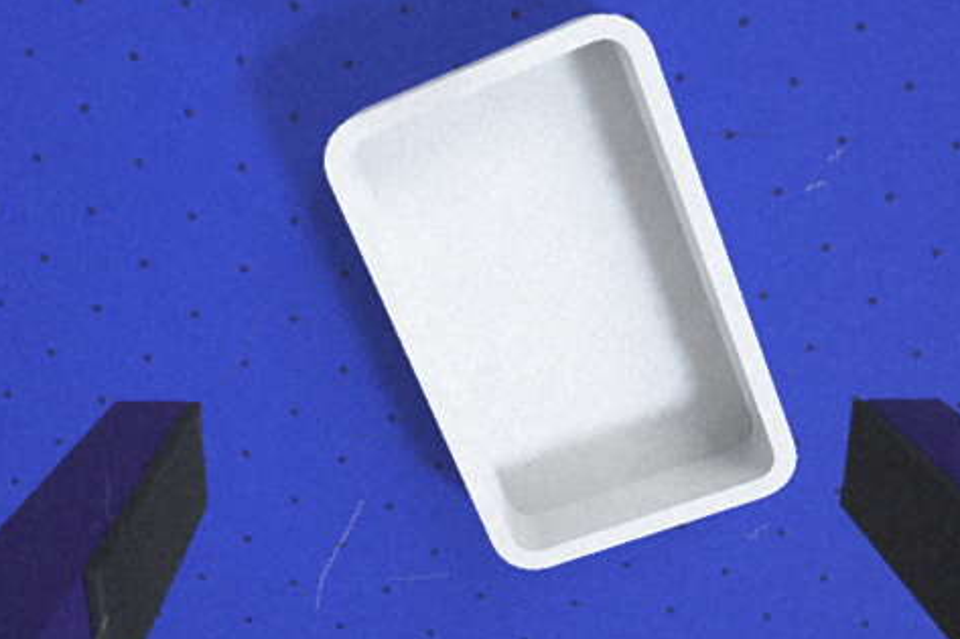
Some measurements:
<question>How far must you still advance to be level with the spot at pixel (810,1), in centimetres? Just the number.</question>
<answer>7.2</answer>
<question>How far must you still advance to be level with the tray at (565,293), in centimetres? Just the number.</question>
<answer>7.0</answer>
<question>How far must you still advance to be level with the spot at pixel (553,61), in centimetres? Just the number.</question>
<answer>7.0</answer>
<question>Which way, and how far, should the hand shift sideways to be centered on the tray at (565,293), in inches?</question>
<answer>right by 0.6</answer>
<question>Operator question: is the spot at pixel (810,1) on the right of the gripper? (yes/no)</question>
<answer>Yes.</answer>
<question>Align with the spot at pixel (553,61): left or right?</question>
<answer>right</answer>
